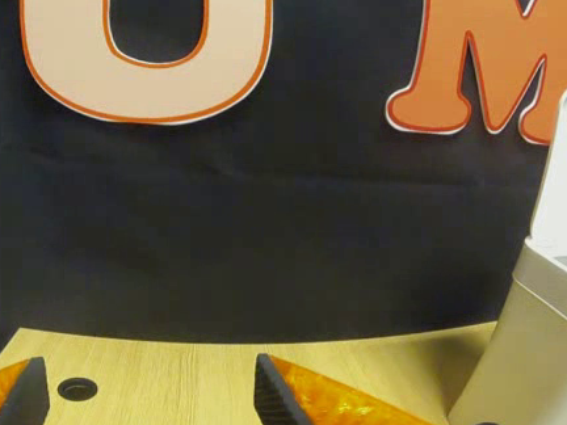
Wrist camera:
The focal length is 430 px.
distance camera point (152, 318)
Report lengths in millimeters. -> 620
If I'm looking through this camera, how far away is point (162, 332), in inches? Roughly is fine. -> 25
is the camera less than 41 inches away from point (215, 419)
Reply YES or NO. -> YES
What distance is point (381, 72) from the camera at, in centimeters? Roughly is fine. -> 47
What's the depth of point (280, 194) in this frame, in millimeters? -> 532
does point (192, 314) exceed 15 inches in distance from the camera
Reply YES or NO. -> YES
